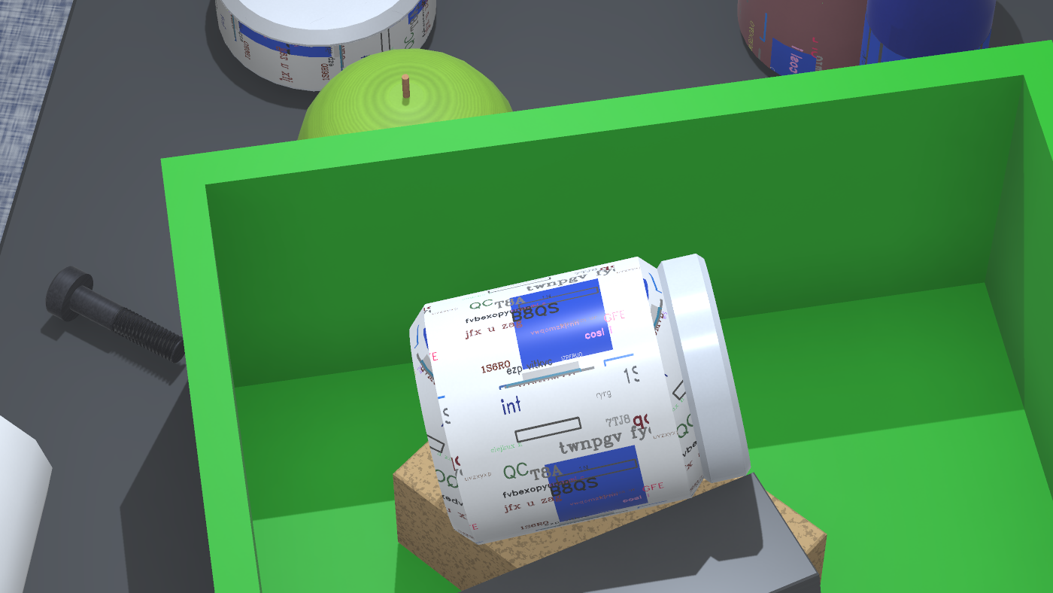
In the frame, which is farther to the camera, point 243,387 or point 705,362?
point 243,387

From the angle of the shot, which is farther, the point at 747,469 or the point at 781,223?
the point at 781,223

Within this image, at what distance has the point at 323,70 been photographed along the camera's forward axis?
1186 mm

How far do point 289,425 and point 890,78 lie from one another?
0.800 ft

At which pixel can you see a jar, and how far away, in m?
(577, 396), 0.947 m

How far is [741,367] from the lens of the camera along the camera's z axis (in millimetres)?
1121

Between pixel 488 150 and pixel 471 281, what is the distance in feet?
0.234

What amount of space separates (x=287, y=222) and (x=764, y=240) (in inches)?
6.73

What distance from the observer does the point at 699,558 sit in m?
0.967

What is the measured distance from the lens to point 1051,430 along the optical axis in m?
1.076

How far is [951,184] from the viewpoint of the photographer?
42.95 inches

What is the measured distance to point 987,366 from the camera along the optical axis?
1.121m

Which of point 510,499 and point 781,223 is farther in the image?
point 781,223

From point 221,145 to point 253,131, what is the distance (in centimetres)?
1.3

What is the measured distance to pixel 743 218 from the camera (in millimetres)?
1087

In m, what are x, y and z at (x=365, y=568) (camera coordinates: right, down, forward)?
(-0.055, 0.093, 1.074)

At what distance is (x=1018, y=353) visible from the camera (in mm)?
1108

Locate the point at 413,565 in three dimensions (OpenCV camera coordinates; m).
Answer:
(-0.039, 0.092, 1.074)
